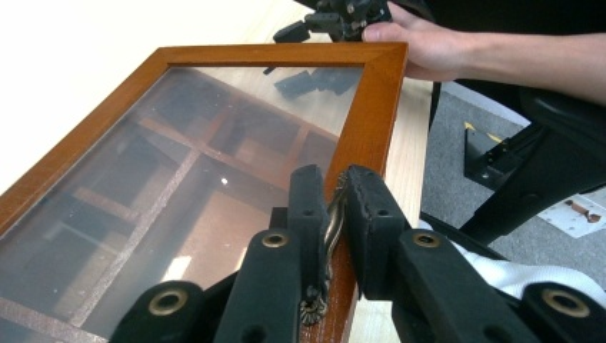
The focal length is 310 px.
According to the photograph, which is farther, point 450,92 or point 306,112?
point 450,92

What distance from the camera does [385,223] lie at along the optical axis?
77 millimetres

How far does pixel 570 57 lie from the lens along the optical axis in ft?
1.01

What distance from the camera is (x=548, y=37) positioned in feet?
1.04

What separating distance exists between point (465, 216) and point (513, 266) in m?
1.08

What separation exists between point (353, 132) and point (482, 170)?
5.228 ft

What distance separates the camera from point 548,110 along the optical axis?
0.32 meters

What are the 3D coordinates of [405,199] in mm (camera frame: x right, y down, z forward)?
(110, 30, 329)

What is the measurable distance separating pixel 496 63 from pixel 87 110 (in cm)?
40.7

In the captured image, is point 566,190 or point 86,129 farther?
point 566,190

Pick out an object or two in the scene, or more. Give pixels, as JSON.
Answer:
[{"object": "small metal clasp", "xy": [329, 230]}]

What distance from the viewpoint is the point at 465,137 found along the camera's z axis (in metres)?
1.65

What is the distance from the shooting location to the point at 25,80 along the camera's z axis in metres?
0.27

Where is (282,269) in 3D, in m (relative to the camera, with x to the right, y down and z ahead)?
(-0.004, 0.020, 0.062)

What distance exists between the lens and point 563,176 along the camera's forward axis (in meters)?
0.40

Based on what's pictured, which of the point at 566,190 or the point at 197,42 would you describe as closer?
the point at 197,42

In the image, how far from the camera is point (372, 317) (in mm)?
253

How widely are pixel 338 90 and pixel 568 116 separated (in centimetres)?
27.4
